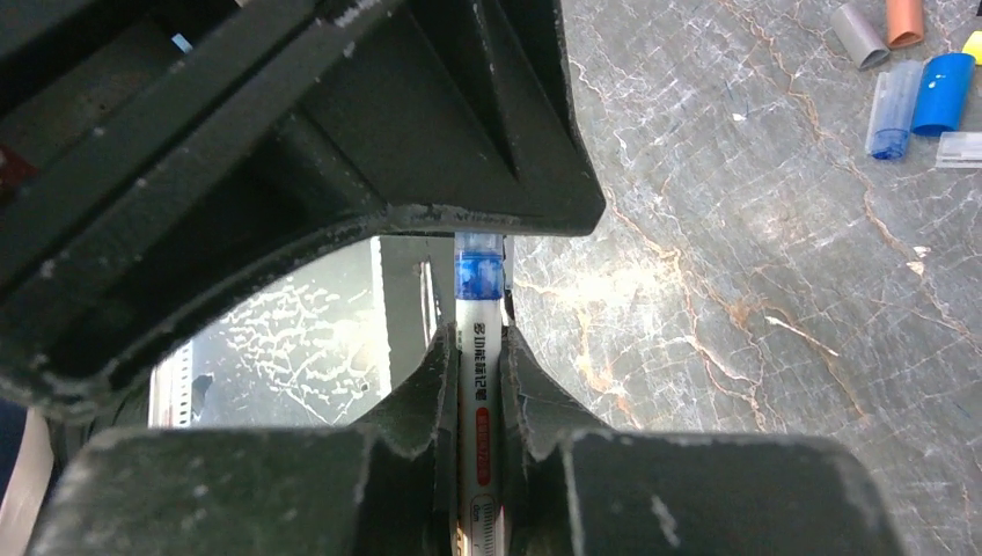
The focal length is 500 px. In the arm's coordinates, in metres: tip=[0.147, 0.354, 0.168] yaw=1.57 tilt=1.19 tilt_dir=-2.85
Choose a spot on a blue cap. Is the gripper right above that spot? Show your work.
Blue cap: pixel (946, 81)
Going straight down, the gripper lands at: (654, 358)
Offset right in the picture ~ 0.136 m
Offset up in the picture ~ 0.110 m
Picture right, in the arm's axes = (cos(yaw), sin(yaw)) = (cos(1.57), sin(1.57)) = (0.001, 1.000)
Picture up, in the arm's axes = (-sin(yaw), cos(yaw)) = (-1.000, 0.001)
Move = offset right * picture right + offset up * picture up = 0.136 * (0.001, 1.000) + 0.110 * (-1.000, 0.001) = (-0.110, 0.136) m
Target = tip + move = (0.147, 0.354) + (-0.110, 0.136) = (0.037, 0.490) m
Length of the move = sqrt((-0.110)**2 + 0.136**2) = 0.175 m
Lined up (within 0.02 m)? 0.175 >= 0.02, so no
